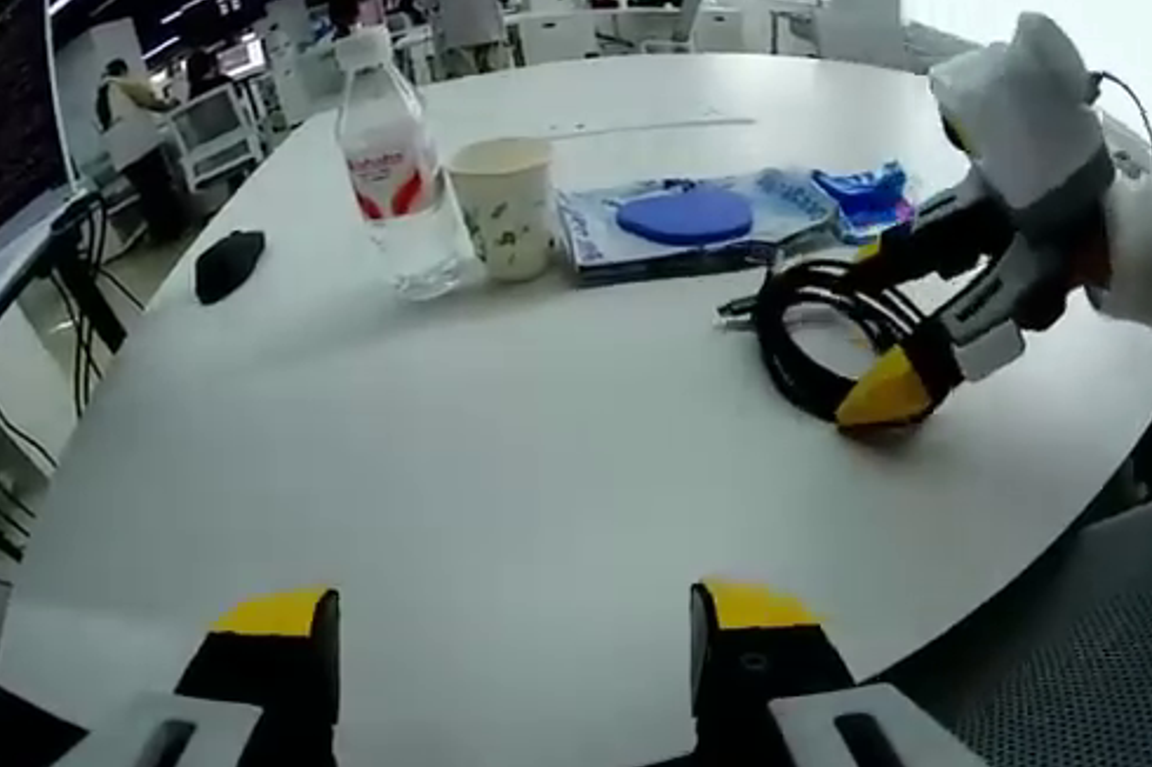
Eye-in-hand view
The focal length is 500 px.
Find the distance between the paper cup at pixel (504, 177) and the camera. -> 0.264 m
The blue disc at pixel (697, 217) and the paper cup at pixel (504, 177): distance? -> 0.150 m
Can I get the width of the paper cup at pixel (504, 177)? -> 0.052 m
